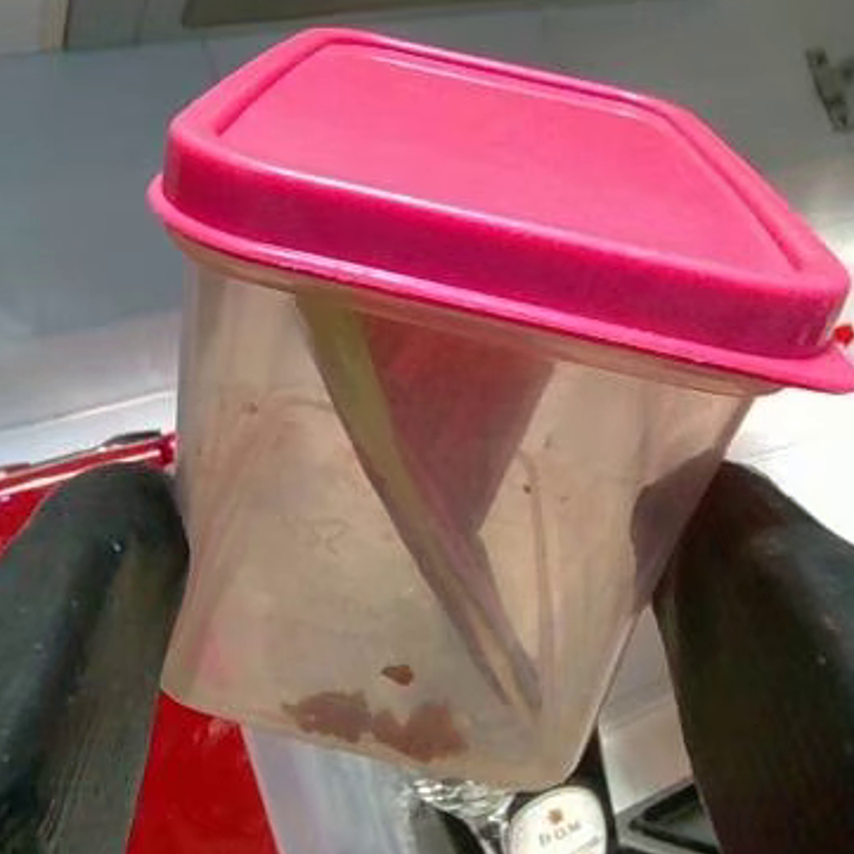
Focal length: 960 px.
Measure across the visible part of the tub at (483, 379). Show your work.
Physical span ≈ 9.0 cm
Endpoints: (397, 764), (552, 77)
Span in the image = sqrt((552 - 397)^2 + (764 - 77)^2) = 704 px
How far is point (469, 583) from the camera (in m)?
0.097
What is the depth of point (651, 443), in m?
0.081
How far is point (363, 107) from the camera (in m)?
0.100
